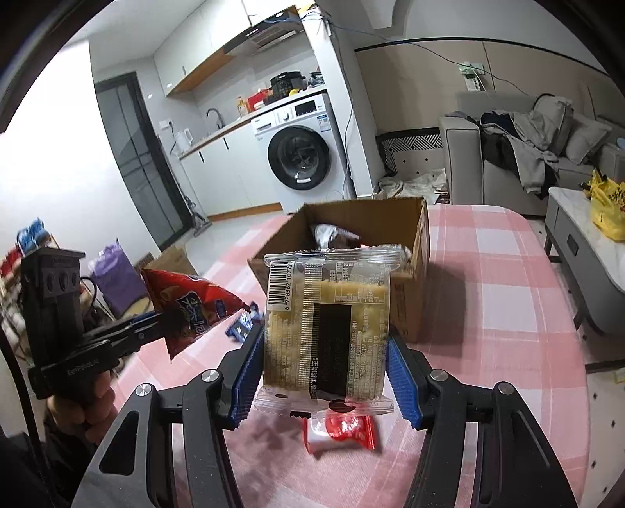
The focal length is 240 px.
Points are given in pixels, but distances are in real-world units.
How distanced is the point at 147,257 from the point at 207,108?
194.9 cm

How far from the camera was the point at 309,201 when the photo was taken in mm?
1780

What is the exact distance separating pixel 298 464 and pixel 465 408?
0.182 metres

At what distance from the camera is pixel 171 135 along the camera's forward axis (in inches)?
75.08

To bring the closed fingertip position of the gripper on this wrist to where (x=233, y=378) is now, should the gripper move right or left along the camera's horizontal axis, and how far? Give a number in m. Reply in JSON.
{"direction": "left", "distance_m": 0.036}

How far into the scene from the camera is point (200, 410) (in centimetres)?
6.0

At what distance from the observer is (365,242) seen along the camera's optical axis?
1.208ft

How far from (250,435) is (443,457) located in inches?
8.87

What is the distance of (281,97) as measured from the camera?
1.534 meters

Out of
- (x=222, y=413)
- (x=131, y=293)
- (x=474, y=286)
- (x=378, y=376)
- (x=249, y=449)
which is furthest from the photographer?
(x=131, y=293)

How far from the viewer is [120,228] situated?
45.10 inches

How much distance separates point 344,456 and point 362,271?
0.169m

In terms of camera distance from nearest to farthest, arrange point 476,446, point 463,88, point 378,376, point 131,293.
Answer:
point 378,376 < point 476,446 < point 131,293 < point 463,88

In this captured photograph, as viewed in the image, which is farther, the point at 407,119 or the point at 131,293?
the point at 407,119

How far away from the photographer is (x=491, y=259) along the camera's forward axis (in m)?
0.293

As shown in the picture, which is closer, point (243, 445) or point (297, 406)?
point (297, 406)

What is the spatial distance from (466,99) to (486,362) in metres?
1.931

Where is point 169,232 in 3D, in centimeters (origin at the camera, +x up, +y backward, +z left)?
(40.7, -216.7, 166.3)

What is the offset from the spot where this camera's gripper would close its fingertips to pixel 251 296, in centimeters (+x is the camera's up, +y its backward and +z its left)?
(-0.8, -27.6, 12.8)

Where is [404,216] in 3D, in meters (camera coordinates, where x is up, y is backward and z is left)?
(0.073, -0.307, -0.109)

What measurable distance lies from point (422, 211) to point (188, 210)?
2707 mm

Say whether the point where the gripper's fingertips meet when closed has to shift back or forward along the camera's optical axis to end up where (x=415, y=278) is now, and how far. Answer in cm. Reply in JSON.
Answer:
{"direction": "forward", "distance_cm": 5.3}

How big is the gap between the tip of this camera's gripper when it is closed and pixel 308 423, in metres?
0.118

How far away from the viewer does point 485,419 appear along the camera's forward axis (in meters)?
0.060

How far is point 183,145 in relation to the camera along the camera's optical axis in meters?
1.975

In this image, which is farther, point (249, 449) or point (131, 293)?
point (131, 293)

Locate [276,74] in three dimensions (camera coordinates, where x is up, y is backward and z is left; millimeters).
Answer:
(1832, -1657, 448)
